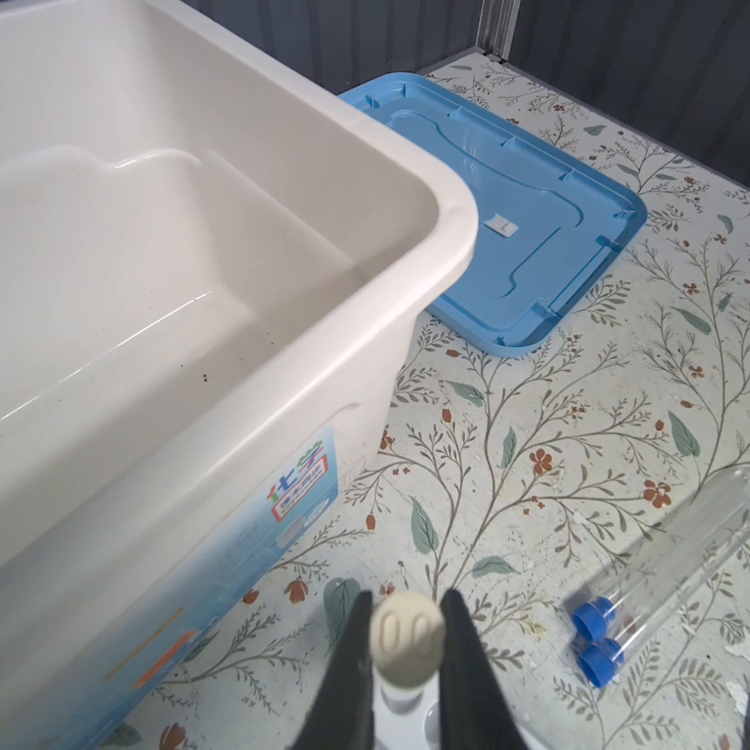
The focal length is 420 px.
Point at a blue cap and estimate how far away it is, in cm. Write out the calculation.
Position in the image: (599, 662)
Endpoints: (585, 675), (620, 647)
Apparent span = sqrt((620 - 585)**2 + (675 - 647)**2) = 45 px
Real span ~ 2.3 cm
Distance = focal length * real span / apparent span = 420 * 2.3 / 45 = 21.5 cm
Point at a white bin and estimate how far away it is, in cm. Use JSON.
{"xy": [132, 254], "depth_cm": 27.0}
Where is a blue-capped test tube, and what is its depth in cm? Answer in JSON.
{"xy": [620, 607], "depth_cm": 23.4}
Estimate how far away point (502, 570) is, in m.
0.243
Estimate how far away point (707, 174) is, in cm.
46.4
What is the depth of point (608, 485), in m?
0.273
